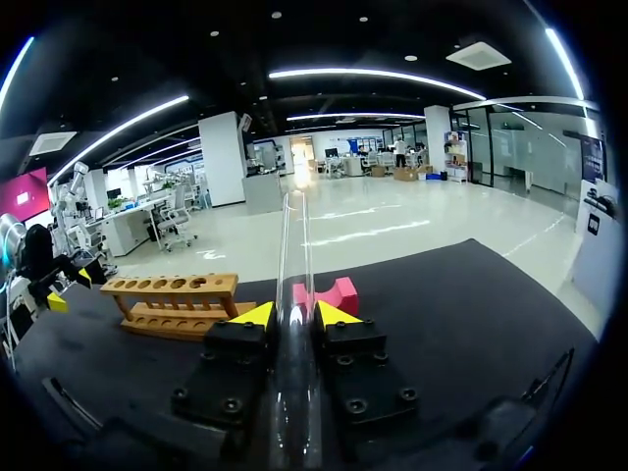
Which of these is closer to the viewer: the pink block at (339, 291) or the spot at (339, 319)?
It's the spot at (339, 319).
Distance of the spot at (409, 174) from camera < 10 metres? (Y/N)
Y
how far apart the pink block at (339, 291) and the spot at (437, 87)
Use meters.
5.72 metres or so.
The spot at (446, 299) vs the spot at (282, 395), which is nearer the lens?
The spot at (282, 395) is closer to the camera.
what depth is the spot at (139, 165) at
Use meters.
4.93 metres or so.
